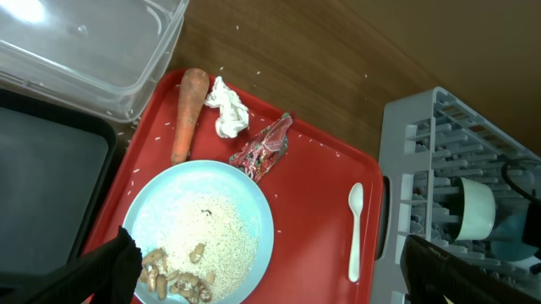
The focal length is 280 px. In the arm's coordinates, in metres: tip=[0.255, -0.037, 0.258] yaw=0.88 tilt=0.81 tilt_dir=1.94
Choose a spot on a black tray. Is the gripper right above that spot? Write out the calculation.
Black tray: pixel (57, 140)
Spot straight below the gripper: (167, 225)
Gap right in the picture ≈ -0.122 m
Gap up in the picture ≈ 0.090 m
Picture right, in the arm's axes = (cos(yaw), sin(yaw)) = (cos(0.88), sin(0.88)) = (0.637, 0.771)
Picture up, in the arm's axes = (-sin(yaw), cos(yaw)) = (-0.771, 0.637)
Move = gap right × picture right + gap up × picture up = -0.122 × (0.637, 0.771) + 0.090 × (-0.771, 0.637) = (-0.147, -0.037) m
Target = tip + move = (0.255, -0.037) + (-0.147, -0.037) = (0.108, -0.074) m
Length of the move = √((-0.147)² + (-0.037)²) = 0.152 m
Lined up (within 0.02 m)? 0.152 ≥ 0.02, so no
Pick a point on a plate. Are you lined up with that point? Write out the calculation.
Plate: pixel (198, 176)
Spot straight below the gripper: (167, 225)
Gap right in the picture ≈ 0.032 m
Gap up in the picture ≈ 0.060 m
Picture right, in the arm's axes = (cos(yaw), sin(yaw)) = (cos(0.88), sin(0.88)) = (0.637, 0.771)
Picture up, in the arm's axes = (-sin(yaw), cos(yaw)) = (-0.771, 0.637)
Move = gap right × picture right + gap up × picture up = 0.032 × (0.637, 0.771) + 0.060 × (-0.771, 0.637) = (-0.026, 0.063) m
Target = tip + move = (0.255, -0.037) + (-0.026, 0.063) = (0.229, 0.026) m
Length of the move = √((-0.026)² + 0.063²) = 0.068 m
Lined up (within 0.02 m)? 0.068 ≥ 0.02, so no
